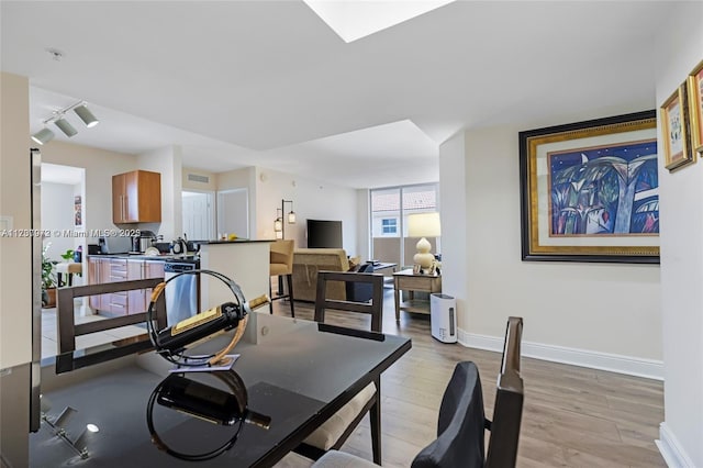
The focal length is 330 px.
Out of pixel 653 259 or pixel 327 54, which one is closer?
pixel 327 54

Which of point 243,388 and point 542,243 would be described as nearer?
point 243,388

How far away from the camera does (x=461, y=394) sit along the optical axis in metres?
0.63

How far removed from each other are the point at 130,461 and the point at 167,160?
5077 mm

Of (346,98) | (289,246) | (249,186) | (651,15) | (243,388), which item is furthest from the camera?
(249,186)

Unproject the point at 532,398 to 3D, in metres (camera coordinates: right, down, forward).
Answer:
(1.28, 1.16, 2.30)

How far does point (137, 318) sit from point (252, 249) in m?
2.12

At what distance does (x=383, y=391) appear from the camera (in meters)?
2.42

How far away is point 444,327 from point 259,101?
2.77 m

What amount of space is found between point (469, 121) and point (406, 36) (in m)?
1.57

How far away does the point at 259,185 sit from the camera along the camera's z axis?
250 inches

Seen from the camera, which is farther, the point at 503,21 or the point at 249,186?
the point at 249,186

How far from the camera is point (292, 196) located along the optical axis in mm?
7184

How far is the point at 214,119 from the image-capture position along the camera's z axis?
2900mm

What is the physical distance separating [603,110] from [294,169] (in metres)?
5.10

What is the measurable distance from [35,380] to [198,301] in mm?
2319

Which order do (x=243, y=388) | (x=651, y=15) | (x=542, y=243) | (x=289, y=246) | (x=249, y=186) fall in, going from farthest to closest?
1. (x=249, y=186)
2. (x=289, y=246)
3. (x=542, y=243)
4. (x=651, y=15)
5. (x=243, y=388)

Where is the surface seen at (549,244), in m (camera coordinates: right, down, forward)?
(1.81, 0.10, 2.98)

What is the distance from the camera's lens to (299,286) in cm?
537

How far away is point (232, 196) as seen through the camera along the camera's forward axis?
671 centimetres

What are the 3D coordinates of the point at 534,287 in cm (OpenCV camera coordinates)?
(172, 50, 306)

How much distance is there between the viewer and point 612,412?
2.11 meters

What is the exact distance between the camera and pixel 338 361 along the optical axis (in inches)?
43.5
